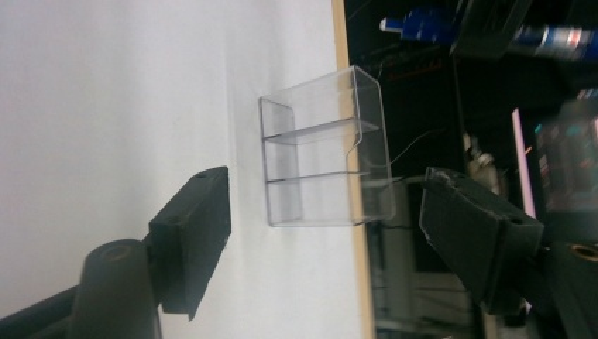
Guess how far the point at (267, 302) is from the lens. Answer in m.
0.272 meters.
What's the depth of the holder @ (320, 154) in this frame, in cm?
25.6 centimeters.
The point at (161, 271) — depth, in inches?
2.5 inches.
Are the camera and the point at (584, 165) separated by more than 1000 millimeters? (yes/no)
Yes.
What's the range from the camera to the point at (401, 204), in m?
1.709 meters.
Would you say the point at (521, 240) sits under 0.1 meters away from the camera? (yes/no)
Yes.
